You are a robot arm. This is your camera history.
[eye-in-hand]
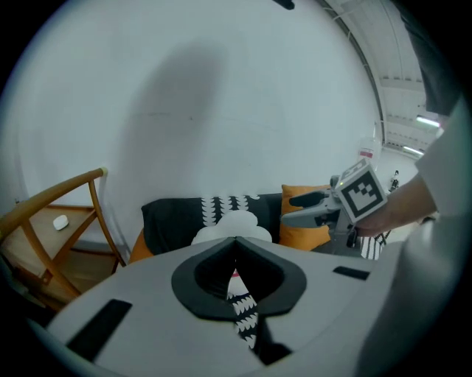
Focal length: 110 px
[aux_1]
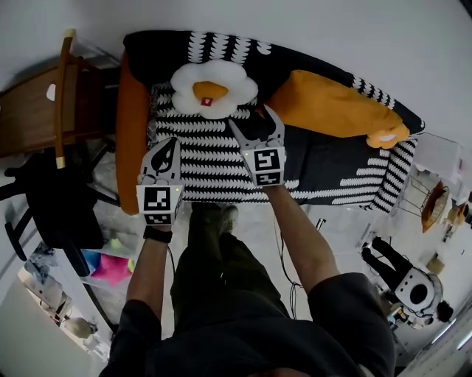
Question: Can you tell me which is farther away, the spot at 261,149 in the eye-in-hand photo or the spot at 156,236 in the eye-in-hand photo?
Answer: the spot at 261,149 in the eye-in-hand photo

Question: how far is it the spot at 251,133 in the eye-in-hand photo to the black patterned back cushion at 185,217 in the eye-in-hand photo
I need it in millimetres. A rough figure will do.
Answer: about 379 millimetres

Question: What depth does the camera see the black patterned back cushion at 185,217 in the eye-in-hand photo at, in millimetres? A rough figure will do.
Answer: about 348 millimetres

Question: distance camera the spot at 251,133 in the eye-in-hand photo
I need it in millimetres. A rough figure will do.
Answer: about 397 millimetres

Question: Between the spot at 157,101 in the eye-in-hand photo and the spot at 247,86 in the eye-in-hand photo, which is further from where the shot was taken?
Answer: the spot at 247,86 in the eye-in-hand photo

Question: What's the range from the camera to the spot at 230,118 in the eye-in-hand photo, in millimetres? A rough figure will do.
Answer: about 352 millimetres

